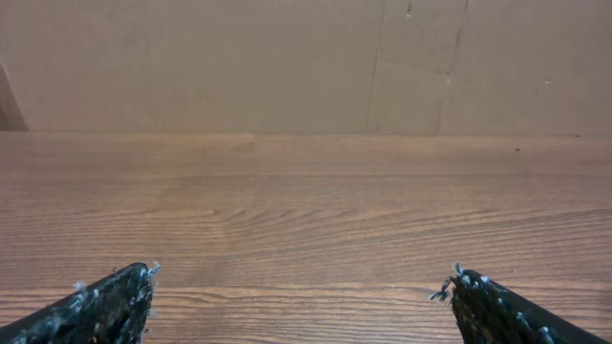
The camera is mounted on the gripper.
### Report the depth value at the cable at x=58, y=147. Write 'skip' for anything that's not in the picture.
skip

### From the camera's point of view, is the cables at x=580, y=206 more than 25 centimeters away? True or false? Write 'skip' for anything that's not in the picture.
skip

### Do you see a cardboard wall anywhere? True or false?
true

